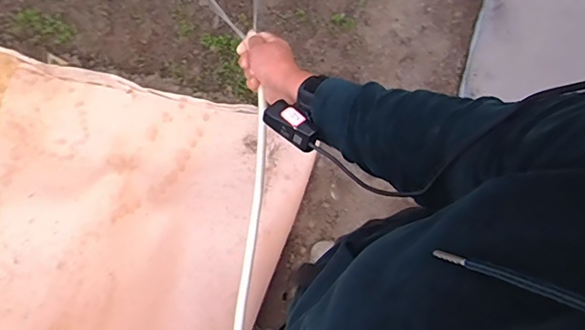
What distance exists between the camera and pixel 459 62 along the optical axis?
1.631 meters

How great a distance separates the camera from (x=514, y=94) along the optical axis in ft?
5.395

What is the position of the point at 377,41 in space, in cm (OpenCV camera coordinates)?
(29.3, -42.9, 164.8)

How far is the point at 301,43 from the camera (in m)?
1.710

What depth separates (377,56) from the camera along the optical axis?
165.7 centimetres

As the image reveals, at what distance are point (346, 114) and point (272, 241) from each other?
899 mm

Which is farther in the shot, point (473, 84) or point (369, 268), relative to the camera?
point (473, 84)

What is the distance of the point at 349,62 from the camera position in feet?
5.378

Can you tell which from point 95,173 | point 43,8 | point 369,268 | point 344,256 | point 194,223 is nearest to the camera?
point 369,268

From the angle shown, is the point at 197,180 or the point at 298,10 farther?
the point at 298,10

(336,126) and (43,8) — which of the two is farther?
(43,8)

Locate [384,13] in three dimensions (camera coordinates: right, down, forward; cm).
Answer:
(32.1, -53.0, 166.1)

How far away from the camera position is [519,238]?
239mm

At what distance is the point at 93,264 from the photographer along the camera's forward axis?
4.545 ft

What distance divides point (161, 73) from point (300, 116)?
1222 mm

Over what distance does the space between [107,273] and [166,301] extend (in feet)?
0.762

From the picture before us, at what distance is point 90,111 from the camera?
158.8 cm

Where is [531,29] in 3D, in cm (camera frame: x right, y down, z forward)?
(82.5, -46.6, 163.7)

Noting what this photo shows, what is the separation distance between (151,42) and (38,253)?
78.6 centimetres

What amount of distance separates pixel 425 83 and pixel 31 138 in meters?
1.355

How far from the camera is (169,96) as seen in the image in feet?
5.220

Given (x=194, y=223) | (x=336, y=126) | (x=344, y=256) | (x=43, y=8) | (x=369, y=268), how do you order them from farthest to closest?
(x=43, y=8)
(x=194, y=223)
(x=336, y=126)
(x=344, y=256)
(x=369, y=268)

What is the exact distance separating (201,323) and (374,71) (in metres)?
0.985
